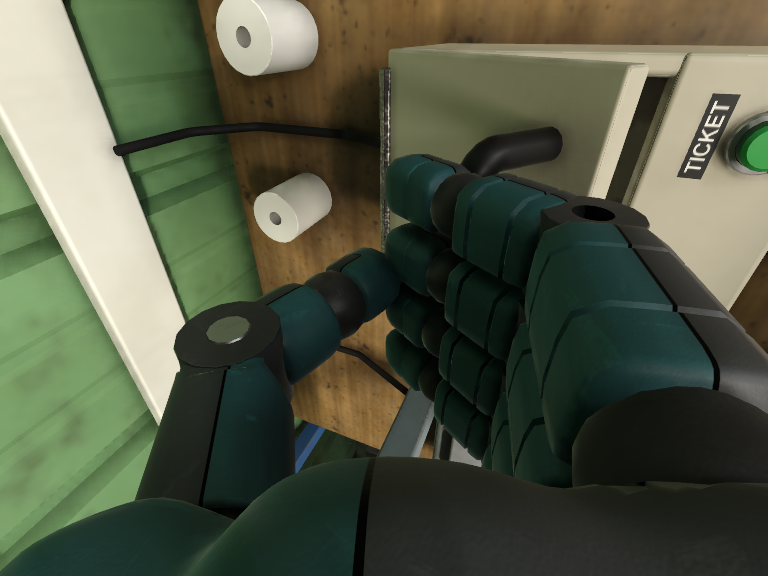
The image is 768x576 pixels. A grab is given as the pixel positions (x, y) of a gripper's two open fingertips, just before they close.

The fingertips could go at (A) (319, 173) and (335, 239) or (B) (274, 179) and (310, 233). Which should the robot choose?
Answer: B

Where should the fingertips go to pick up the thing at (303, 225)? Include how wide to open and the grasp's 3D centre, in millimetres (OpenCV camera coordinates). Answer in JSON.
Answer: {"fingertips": [[271, 177], [310, 237]], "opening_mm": 80, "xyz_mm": [-110, -94, 447]}

